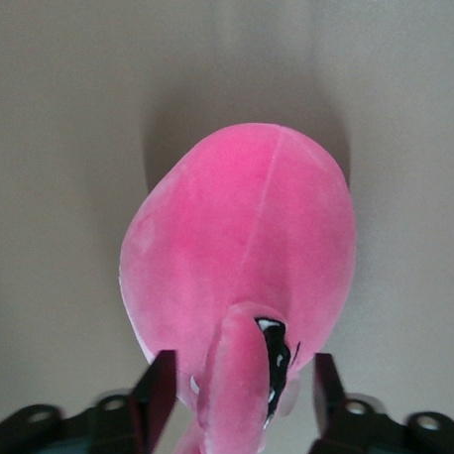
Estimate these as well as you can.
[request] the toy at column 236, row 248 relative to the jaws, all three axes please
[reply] Roughly 0.5 centimeters left, 5.8 centimeters up and 2.1 centimeters forward.
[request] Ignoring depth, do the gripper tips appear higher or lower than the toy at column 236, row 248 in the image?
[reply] In the image, the gripper tips appear lower than the toy at column 236, row 248.
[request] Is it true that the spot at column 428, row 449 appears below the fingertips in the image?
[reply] Yes.
